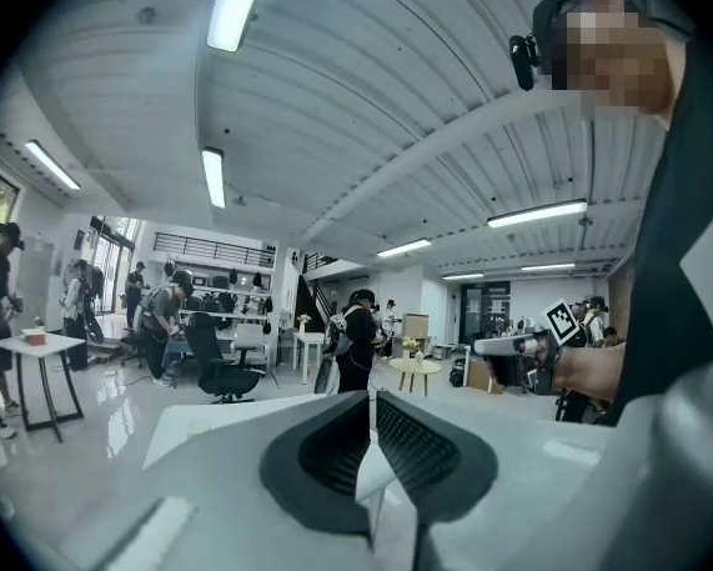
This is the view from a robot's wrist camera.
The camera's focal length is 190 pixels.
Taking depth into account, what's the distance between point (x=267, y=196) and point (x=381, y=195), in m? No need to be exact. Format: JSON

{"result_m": 1.7}

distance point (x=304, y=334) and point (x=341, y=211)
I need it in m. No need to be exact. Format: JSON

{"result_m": 2.2}

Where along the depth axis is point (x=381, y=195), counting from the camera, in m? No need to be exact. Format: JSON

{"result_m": 2.5}

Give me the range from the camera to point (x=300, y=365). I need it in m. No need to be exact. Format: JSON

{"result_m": 3.7}

